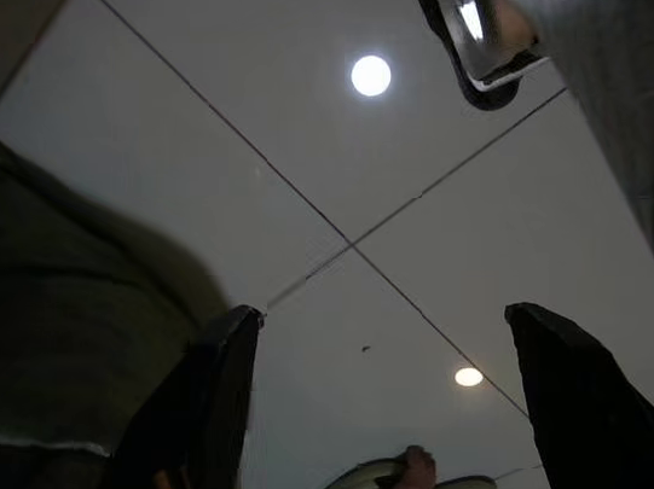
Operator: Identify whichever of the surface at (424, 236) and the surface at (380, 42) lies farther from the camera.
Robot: The farther one is the surface at (424, 236).
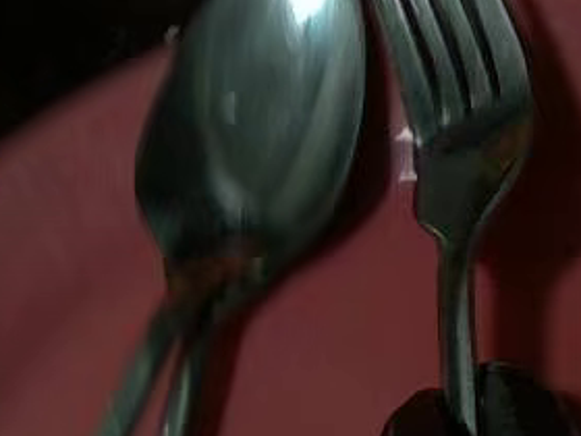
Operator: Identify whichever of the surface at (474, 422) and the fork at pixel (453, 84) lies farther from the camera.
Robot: The farther one is the fork at pixel (453, 84).
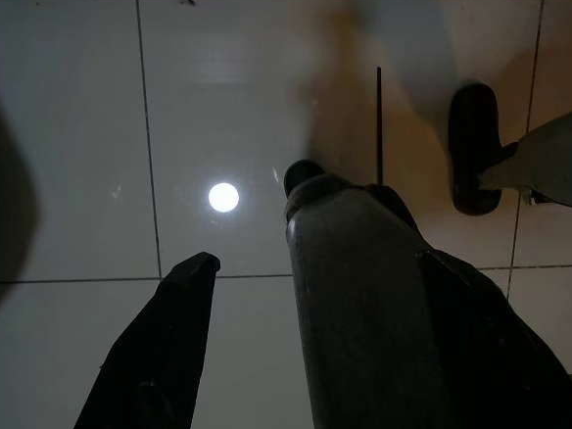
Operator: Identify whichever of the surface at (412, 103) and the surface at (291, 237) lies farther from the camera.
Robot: The farther one is the surface at (412, 103).
